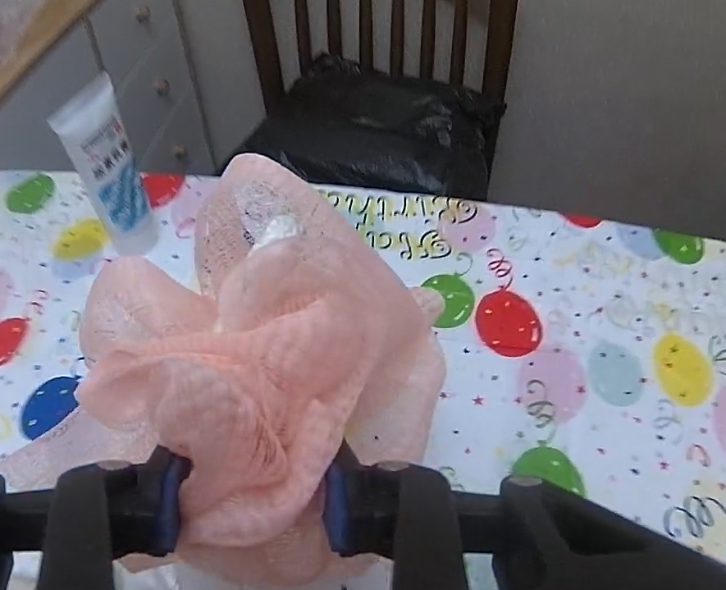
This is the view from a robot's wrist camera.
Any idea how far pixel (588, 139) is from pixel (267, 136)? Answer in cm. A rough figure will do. 60
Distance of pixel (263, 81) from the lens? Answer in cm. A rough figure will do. 103
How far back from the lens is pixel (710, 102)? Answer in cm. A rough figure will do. 98
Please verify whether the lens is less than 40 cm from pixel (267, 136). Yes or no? No.
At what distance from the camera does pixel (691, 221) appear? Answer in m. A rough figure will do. 1.18
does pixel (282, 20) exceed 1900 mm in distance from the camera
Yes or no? No.
